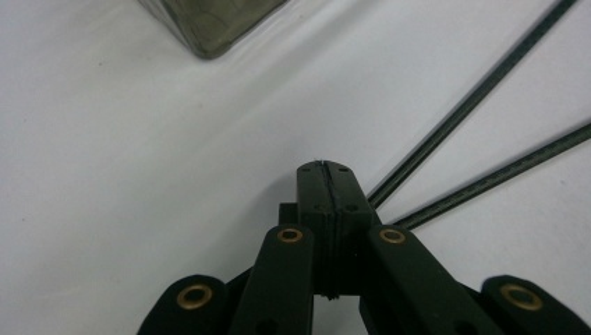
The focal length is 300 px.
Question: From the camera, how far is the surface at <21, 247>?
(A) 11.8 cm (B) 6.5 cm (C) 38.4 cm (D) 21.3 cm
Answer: (A)

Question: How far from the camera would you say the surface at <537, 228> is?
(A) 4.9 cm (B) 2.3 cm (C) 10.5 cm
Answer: (C)

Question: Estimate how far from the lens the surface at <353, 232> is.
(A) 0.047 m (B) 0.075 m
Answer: (B)

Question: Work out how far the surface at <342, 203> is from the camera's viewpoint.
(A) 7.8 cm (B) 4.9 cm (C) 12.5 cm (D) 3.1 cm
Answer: (A)

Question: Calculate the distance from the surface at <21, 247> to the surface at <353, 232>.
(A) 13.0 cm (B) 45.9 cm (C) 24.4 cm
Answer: (A)

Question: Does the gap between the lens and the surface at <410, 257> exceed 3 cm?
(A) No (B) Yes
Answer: (B)

